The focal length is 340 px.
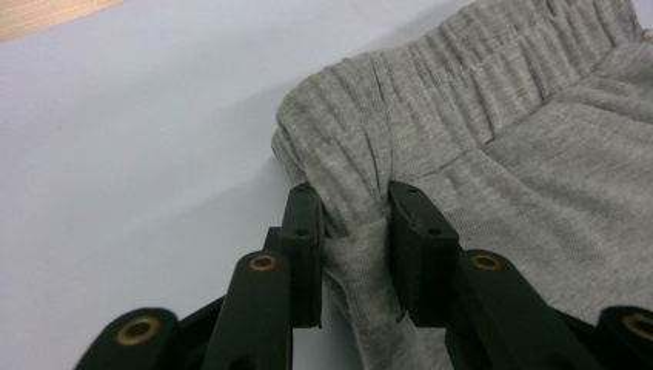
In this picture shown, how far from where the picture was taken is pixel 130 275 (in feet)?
0.384

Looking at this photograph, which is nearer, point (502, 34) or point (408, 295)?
point (408, 295)

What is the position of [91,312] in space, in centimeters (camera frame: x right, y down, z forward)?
(-7.9, 4.3, 11.1)

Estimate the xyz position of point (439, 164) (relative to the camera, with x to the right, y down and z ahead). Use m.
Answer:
(0.047, -0.009, 0.138)

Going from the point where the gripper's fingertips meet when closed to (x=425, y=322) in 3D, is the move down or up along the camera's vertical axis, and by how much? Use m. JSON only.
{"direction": "down", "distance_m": 0.024}

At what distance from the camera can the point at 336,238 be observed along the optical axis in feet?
0.337

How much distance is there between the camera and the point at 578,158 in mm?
151

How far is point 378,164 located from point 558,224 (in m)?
0.078

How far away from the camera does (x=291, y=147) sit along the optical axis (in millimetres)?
121

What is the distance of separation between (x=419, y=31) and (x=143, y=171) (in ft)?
0.489

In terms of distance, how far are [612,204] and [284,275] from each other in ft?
0.487

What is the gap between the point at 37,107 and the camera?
0.444ft

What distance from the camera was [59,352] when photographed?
10.6 cm

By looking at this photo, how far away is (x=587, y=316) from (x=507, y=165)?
63 millimetres

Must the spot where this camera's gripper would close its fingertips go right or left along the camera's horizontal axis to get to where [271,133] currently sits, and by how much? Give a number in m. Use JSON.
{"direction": "left", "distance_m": 0.033}

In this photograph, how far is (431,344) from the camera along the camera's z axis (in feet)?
0.326

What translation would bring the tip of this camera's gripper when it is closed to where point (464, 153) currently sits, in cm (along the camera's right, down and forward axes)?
(5.0, -2.1, 3.1)

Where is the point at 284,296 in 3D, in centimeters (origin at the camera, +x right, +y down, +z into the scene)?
(-0.8, 2.0, 6.0)

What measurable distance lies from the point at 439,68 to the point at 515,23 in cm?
5.9

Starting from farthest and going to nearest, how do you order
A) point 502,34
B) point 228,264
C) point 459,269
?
point 502,34 → point 228,264 → point 459,269

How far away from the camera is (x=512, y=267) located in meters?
0.068

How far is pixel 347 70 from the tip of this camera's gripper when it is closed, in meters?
0.060

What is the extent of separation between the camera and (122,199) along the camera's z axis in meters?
0.126

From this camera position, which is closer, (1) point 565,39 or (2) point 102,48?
(2) point 102,48

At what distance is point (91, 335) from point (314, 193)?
0.087 m

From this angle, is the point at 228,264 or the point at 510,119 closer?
the point at 228,264

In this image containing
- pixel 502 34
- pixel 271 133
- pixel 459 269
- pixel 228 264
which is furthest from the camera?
pixel 502 34
